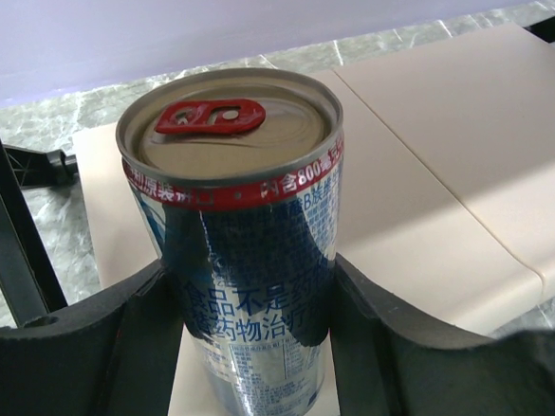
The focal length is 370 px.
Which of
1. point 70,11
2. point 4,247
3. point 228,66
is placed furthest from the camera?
point 228,66

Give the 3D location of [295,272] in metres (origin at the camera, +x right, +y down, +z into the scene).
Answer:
(0.004, 0.016, 0.093)

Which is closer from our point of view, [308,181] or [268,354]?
[308,181]

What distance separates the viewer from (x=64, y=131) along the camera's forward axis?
327 mm

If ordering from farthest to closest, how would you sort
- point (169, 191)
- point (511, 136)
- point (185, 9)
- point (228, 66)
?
point (228, 66) > point (185, 9) > point (511, 136) > point (169, 191)

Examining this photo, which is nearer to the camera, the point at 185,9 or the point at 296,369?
the point at 296,369

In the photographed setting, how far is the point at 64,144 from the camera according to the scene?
315 mm

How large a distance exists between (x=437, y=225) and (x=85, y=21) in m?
0.342

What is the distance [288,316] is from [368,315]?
27 mm

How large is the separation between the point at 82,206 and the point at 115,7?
19.0 cm

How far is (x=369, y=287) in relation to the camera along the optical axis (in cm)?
10.1

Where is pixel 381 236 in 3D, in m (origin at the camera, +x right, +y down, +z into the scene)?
(0.065, 0.018, 0.231)

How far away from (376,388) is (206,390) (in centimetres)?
12.5

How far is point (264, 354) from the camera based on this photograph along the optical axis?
0.367ft

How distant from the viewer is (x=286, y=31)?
0.409 metres

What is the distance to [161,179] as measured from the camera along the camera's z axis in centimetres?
7.1

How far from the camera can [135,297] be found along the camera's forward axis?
0.090 metres

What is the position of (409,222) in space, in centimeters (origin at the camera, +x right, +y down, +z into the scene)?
(8.4, 0.9, 23.8)

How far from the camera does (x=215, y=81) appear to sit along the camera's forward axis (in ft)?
0.318

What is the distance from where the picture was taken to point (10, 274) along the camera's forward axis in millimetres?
135

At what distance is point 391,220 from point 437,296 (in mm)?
55

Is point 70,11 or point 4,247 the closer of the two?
point 4,247
